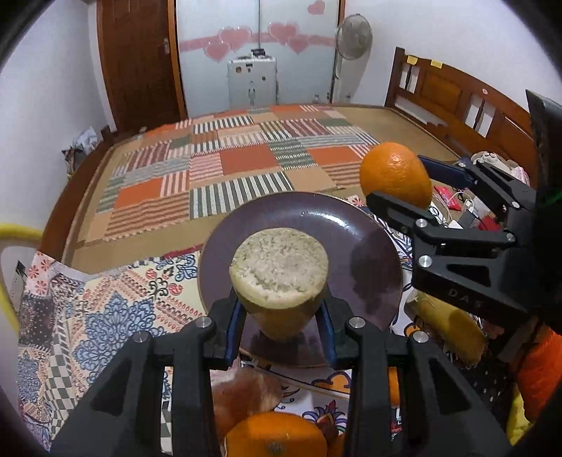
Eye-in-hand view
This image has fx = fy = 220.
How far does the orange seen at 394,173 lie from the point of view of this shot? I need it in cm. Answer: 13.0 centimetres
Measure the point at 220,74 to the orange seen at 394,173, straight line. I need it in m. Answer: 1.955 metres
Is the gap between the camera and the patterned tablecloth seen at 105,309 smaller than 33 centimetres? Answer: yes
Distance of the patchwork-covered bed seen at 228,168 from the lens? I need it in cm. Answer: 66.6 centimetres
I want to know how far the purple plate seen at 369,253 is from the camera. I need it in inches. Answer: 8.5 inches
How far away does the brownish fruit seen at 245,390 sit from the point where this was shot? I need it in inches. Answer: 4.6 inches
